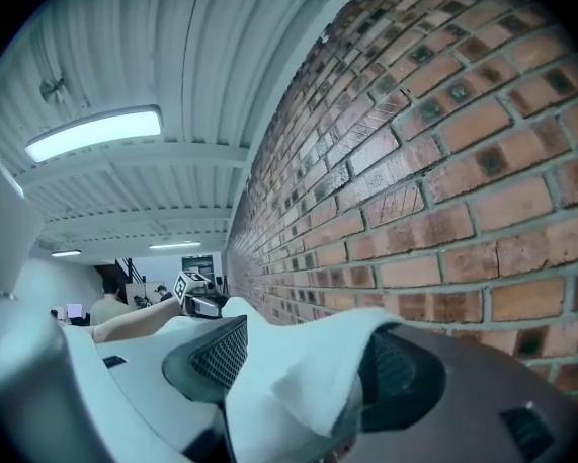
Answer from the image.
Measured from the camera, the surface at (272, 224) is 76.8 cm away.
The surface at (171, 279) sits 477.3 cm from the camera.
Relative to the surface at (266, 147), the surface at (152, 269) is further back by 364.9 cm.
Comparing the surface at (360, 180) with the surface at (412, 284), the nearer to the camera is the surface at (412, 284).
